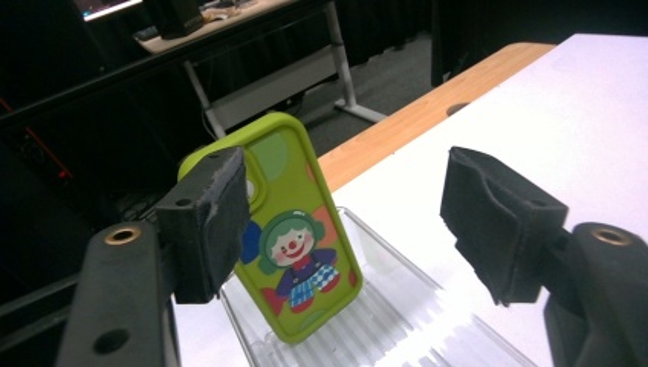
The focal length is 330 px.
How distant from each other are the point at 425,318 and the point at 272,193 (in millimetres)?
141

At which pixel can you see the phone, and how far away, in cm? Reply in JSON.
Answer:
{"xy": [295, 230], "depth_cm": 20.9}

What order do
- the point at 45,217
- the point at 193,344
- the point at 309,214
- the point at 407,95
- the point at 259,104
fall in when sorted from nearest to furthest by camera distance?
the point at 309,214 → the point at 193,344 → the point at 45,217 → the point at 259,104 → the point at 407,95

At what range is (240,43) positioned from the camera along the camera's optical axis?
5.138 ft

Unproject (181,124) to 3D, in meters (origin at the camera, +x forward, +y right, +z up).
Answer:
(1.686, -0.727, 0.303)

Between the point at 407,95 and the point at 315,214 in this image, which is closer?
the point at 315,214

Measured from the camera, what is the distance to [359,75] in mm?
2280

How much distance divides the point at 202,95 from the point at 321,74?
679 millimetres

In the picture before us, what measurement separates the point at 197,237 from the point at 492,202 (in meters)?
0.07

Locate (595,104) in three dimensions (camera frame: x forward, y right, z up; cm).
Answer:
(37.5, 30.9, 9.0)

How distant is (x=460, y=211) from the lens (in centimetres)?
9.9

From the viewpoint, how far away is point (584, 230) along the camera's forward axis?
0.07 meters

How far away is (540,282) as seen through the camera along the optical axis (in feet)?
0.26

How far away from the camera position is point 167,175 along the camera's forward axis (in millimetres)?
1587

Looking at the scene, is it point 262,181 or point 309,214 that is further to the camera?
point 309,214

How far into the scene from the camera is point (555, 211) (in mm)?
72

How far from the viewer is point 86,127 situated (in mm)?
1471

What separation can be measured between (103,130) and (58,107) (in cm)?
79.6
